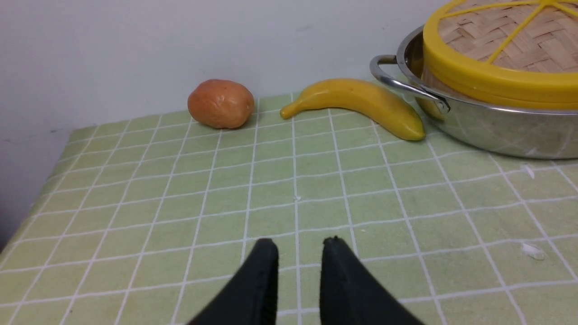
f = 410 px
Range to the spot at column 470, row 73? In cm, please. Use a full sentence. The spot at column 470, row 73 sits 35.6 centimeters from the camera.
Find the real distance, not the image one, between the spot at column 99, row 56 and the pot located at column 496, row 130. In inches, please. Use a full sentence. Taking depth into account, the spot at column 99, row 56 and the pot located at column 496, row 130 are 18.6 inches apart.
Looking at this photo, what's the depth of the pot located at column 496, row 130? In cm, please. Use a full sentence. The z-distance from the camera to the pot located at column 496, row 130 is 35.4 centimeters.
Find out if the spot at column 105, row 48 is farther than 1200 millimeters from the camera no
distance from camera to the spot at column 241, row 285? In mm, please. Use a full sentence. The range from the camera to the spot at column 241, row 285 is 87 millimeters.
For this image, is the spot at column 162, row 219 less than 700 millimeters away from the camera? yes
